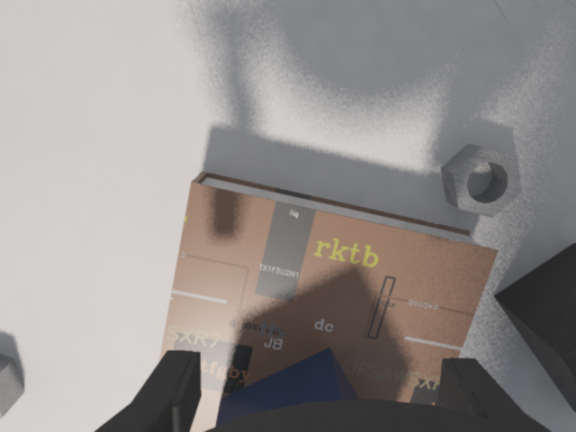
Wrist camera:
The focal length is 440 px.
Say the depth of the book seen at 318,292. (Unit: cm) Answer in JSON.
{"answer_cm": 16.9}
dist the nut seen at 497,187 to the book seen at 318,292, in cm? Answer in JSON.
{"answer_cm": 8.6}
What distance is point 59,271 from the camera at, in cm? Answer in JSON.
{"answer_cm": 19.2}
How far off is point 268,266 from whoever took this picture, in cm? Answer in JSON.
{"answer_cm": 16.6}
What distance separates the nut seen at 497,187 from the camera, in cm? Answer in JSON.
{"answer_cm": 18.0}
In this picture, how far from the camera is point 134,111, in cm? Answer in JSON.
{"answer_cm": 17.5}
